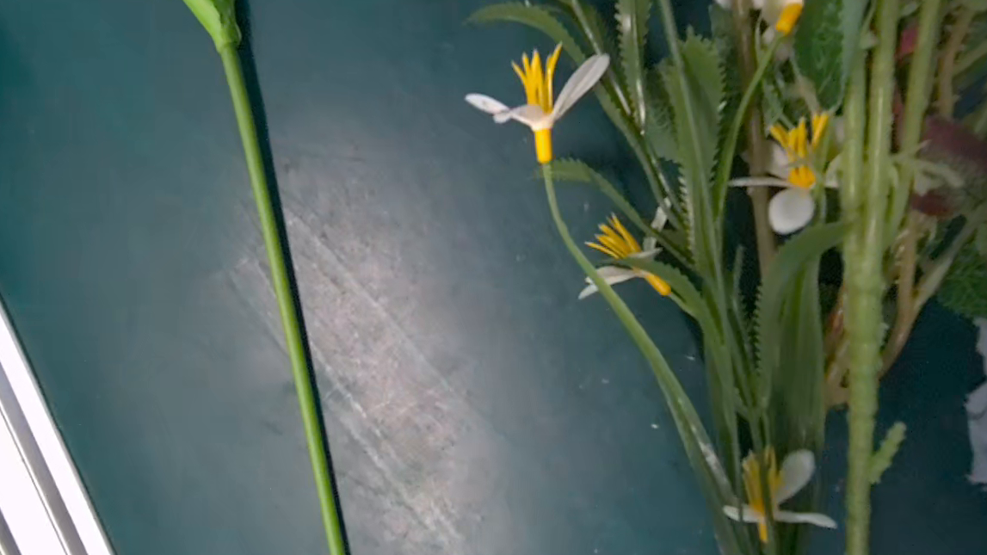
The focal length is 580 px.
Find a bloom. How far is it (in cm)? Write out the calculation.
Location: (776, 478)
Edges: (764, 449), (781, 521)
Size in pixels = sqrt((781 - 764)**2 + (521 - 449)**2) = 74 px
Actual size ~ 2.1 cm
Depth = focal length * actual size / size in pixels = 580 * 2.1 / 74 = 16.5 cm
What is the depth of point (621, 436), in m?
0.181
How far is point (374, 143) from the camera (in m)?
0.184
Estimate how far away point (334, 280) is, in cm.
19.3
